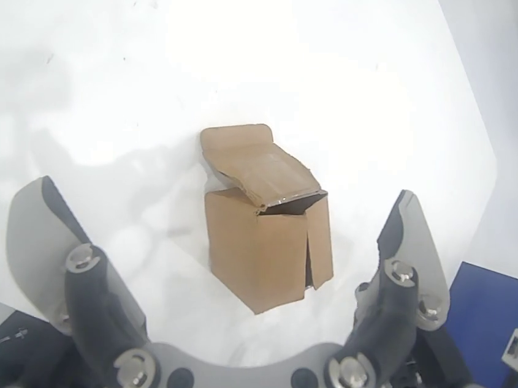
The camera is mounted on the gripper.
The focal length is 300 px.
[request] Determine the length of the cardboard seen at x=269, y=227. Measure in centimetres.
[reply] 16.3 centimeters
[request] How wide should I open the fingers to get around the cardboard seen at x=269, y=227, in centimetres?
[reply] 10.4 centimeters
